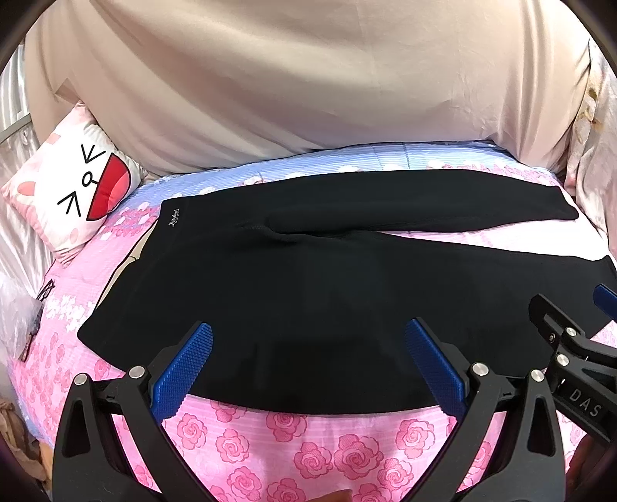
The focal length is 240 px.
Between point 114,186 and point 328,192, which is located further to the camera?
point 114,186

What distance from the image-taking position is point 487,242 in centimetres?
25.7

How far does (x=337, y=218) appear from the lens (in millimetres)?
278

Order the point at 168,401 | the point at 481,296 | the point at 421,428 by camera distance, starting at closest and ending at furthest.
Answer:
the point at 168,401, the point at 421,428, the point at 481,296

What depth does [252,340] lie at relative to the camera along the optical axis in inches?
8.09

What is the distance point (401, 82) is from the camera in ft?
0.99

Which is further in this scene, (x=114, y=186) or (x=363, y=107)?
(x=114, y=186)

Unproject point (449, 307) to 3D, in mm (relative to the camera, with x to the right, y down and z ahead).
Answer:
(141, 55, 200)

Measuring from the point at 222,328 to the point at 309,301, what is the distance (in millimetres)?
91

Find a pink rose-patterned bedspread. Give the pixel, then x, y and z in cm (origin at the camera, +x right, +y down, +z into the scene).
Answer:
(308,443), at (0.1, 14.7, 13.8)

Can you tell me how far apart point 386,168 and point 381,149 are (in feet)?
0.22

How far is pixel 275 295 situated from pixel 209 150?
16.04 inches

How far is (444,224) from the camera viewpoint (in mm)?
279

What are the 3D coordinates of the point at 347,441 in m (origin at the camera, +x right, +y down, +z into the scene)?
(0.031, 0.144, 0.137)

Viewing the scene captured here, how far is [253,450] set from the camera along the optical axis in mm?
136

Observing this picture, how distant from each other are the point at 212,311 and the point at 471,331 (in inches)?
10.26

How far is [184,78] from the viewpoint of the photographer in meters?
0.31

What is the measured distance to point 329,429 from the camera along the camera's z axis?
146 millimetres
